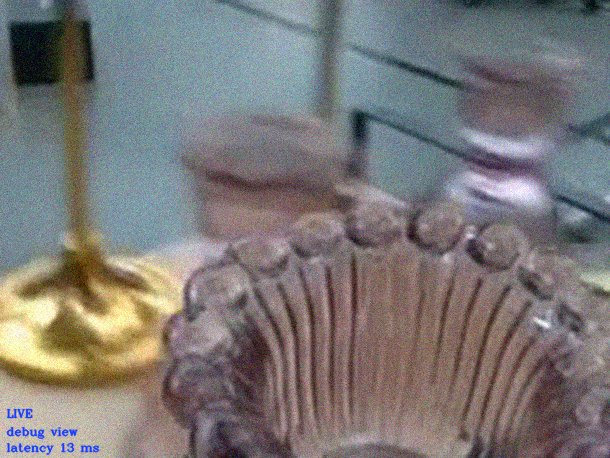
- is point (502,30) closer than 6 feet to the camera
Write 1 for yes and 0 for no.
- 0
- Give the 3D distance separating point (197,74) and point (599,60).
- 4.6 feet
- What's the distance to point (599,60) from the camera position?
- 11.1 feet
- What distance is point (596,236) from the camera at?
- 2.0 feet
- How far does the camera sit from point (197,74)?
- 10.3 feet
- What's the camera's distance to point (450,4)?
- 12.6 feet
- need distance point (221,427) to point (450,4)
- 12.8 feet
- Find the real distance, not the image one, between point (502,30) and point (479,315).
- 11.9 feet
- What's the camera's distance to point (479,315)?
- 0.3 feet
